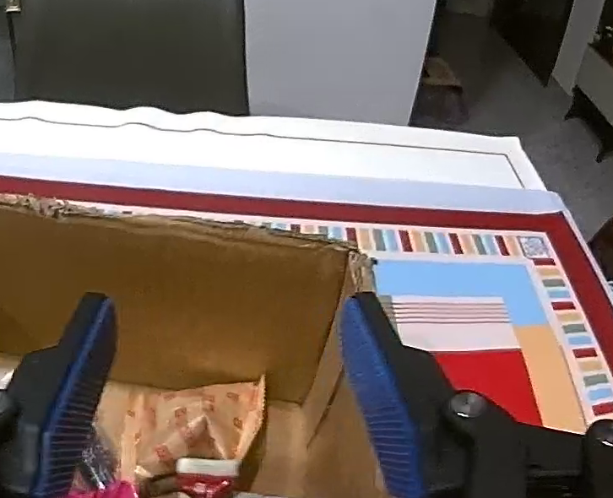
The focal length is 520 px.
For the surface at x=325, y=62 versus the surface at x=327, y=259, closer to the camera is the surface at x=327, y=259.
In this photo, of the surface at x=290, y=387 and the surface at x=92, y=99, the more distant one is the surface at x=92, y=99.
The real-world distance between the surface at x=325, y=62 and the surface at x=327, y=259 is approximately 116.3 centimeters.
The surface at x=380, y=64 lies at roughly 129.8 centimeters from the camera.
